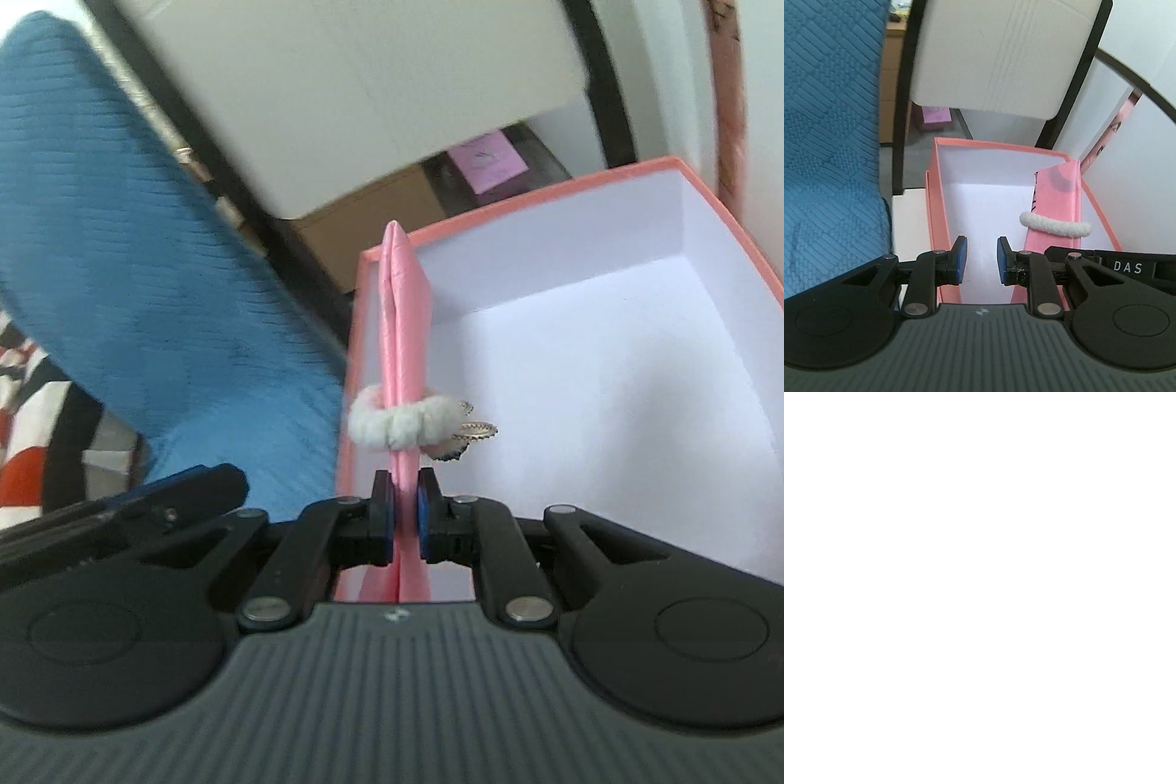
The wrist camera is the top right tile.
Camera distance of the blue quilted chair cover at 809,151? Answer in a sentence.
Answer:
From the viewpoint of this photo, the blue quilted chair cover at 809,151 is 309 millimeters away.
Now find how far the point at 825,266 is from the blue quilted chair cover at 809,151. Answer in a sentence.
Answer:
The actual distance between the blue quilted chair cover at 809,151 and the point at 825,266 is close to 204 millimeters.
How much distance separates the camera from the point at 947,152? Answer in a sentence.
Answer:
The depth of the point at 947,152 is 454 millimeters.
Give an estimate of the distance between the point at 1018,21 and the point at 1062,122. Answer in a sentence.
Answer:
A straight line from the point at 1018,21 to the point at 1062,122 would be 261 millimeters long.
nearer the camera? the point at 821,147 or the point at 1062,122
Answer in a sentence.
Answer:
Out of the point at 821,147 and the point at 1062,122, closest to the camera is the point at 821,147.
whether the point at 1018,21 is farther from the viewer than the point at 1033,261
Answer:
yep
